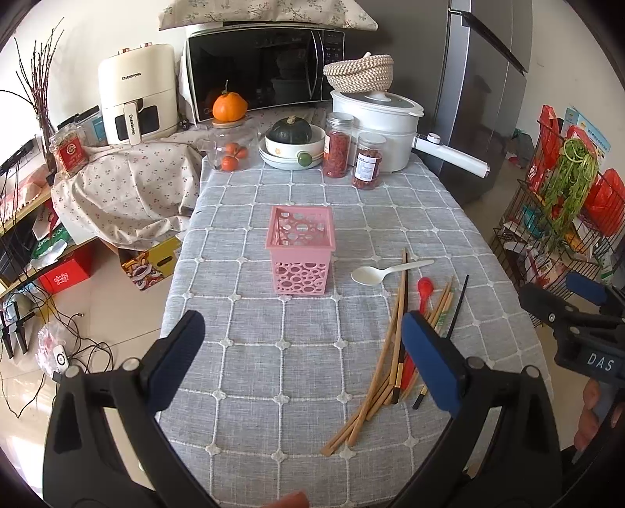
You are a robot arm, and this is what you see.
Would an on-camera flash light the white spoon seen at (385,272) more strongly than the squash seen at (290,131)?
yes
Advising a photographer using on-camera flash on two matching objects: which risks being overexposed, the white spoon seen at (385,272) or the squash seen at (290,131)?
the white spoon
In image terms, which way, left or right, should the gripper shift to go from the white spoon seen at (385,272) over to the squash seen at (290,131)?
left
Which way does the long handle seen at (456,158) travel if it's shoved inward, toward the photo's middle, right or left?
left
Drawing a vertical line through the long handle seen at (456,158), how many of the squash seen at (290,131) and the long handle seen at (456,158) lie strictly to its right in the picture: none or one?
none
If this photo were turned upside down, which would then appear lower in it: the long handle seen at (456,158) or the white spoon seen at (385,272)?
the long handle
